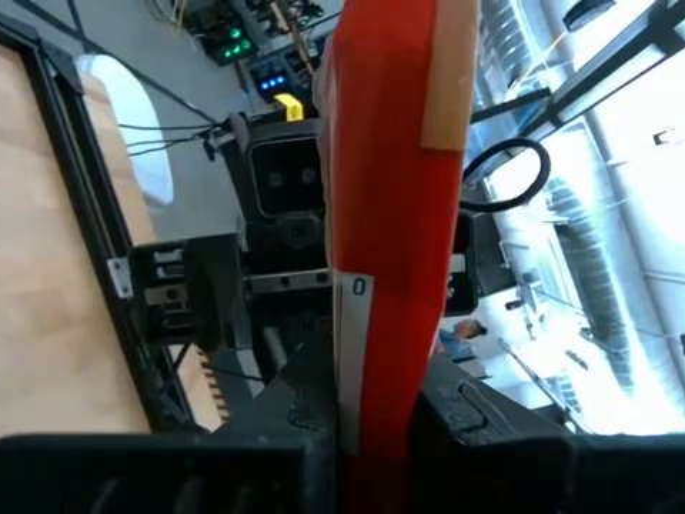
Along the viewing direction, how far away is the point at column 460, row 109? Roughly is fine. 6 cm
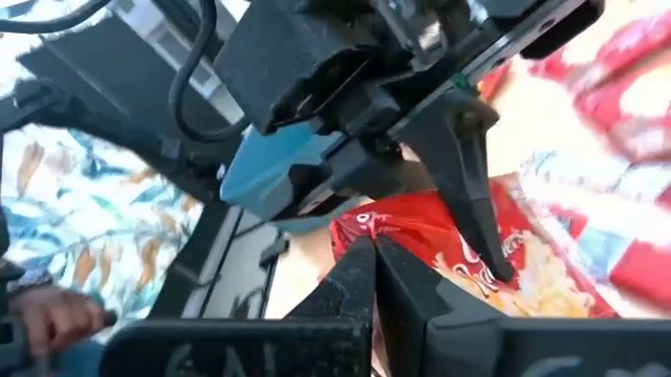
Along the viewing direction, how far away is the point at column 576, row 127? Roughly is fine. 31 cm
